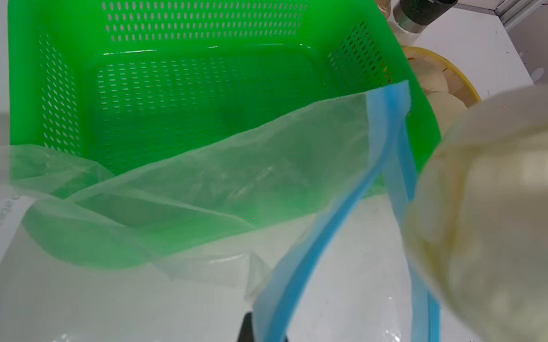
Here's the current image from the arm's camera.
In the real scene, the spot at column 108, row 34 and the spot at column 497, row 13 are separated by 83.0cm, point to point.
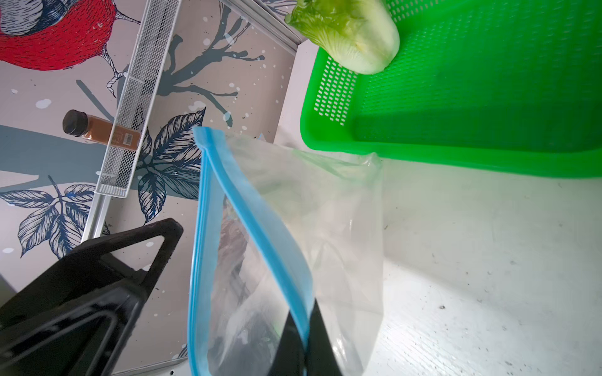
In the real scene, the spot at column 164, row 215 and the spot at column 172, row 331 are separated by 34.6cm, point to point.
